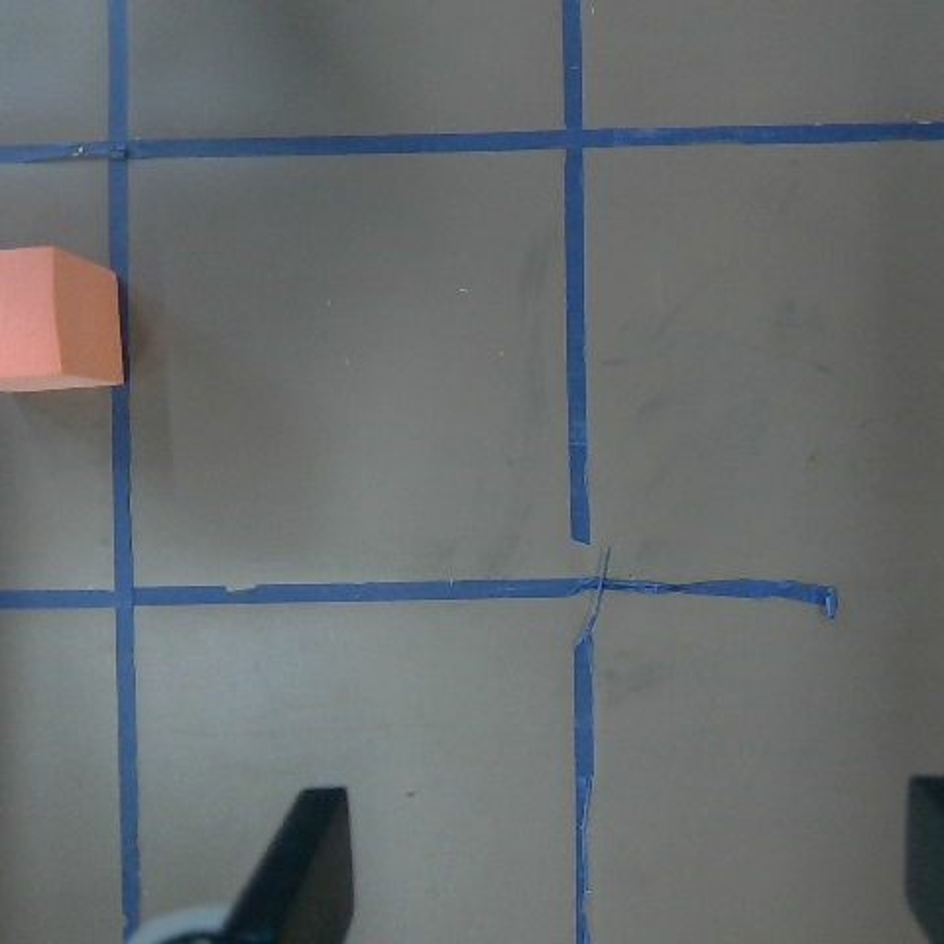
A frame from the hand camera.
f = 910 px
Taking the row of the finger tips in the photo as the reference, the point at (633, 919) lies below it.
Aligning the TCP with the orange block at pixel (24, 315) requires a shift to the left.
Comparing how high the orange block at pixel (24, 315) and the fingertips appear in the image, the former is higher.
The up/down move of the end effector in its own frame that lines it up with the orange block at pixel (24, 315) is 10 centimeters up.
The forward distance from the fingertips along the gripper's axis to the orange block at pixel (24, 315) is 27 centimeters.
